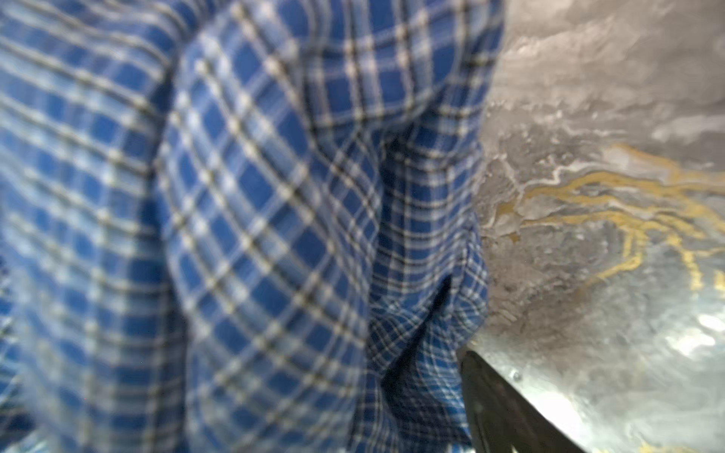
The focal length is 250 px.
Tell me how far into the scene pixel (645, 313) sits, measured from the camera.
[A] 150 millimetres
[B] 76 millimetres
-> [B]
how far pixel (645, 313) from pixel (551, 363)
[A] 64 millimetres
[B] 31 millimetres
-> [B]
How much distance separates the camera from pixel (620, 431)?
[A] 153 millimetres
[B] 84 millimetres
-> [B]
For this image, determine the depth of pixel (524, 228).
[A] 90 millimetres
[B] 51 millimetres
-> [A]
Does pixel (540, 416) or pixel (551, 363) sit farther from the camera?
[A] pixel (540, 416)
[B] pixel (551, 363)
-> [B]
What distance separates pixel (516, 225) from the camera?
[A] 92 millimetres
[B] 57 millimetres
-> [A]
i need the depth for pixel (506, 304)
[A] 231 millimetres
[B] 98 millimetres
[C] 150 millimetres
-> [B]
